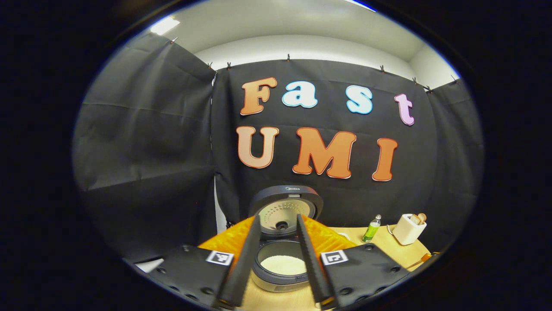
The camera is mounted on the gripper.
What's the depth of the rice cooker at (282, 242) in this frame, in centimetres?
The camera is 39.1 centimetres from the rice cooker at (282, 242).
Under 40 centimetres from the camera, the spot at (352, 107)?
No
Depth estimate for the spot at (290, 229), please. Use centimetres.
41.7 centimetres or so.
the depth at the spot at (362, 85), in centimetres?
Roughly 69.4 centimetres from the viewpoint.
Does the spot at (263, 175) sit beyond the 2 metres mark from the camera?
No
